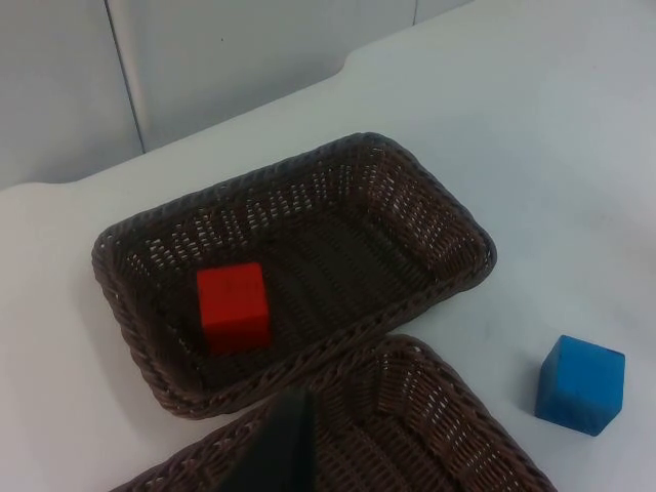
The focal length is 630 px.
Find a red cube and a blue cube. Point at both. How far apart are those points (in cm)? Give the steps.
Red cube: pixel (231, 291), depth ≈ 47.6 cm
Blue cube: pixel (581, 374), depth ≈ 46.6 cm
Difference in the image plane ≈ 26.7 cm
Depth difference = 47.6 − 46.6 = 1.0 cm
Total distance = √(difference in the image plane² + depth difference²) = √(26.7² + 1.0²) = 26.7 cm
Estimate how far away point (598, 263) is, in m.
0.60
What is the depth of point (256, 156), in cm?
66.9
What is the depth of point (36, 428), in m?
0.47
